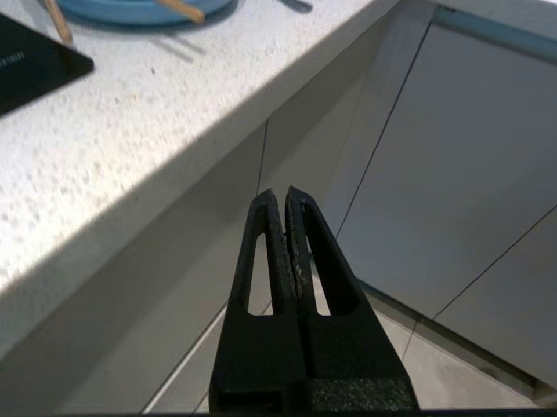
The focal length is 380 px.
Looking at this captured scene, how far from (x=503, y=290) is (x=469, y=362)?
33.2 centimetres

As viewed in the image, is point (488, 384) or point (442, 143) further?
point (488, 384)

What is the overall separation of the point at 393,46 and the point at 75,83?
54.1cm

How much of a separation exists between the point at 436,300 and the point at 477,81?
574 millimetres

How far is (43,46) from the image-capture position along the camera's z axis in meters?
0.223

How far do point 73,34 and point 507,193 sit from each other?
0.707 m

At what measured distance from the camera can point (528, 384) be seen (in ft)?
3.314

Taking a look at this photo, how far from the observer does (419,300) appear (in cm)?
100.1

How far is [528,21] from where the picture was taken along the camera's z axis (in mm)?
507

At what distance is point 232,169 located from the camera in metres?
0.345

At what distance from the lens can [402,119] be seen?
0.694 m

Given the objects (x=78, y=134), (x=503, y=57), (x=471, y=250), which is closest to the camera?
(x=78, y=134)

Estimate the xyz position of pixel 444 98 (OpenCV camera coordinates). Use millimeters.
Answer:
(268, -181, 635)

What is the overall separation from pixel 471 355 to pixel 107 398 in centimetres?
101.1

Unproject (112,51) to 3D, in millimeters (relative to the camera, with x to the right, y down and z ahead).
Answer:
(-109, -103, 239)

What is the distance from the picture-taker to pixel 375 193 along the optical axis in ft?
2.745

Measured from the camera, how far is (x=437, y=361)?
3.463ft

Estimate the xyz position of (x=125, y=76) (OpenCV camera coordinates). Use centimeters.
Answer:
(-9.6, -8.3, 22.9)

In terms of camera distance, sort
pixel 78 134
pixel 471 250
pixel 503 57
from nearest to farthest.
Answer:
pixel 78 134, pixel 503 57, pixel 471 250

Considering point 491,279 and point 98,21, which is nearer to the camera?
point 98,21

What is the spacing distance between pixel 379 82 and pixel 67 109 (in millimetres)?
577

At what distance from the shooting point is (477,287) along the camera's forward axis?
86.9 cm

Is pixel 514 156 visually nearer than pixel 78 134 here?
No
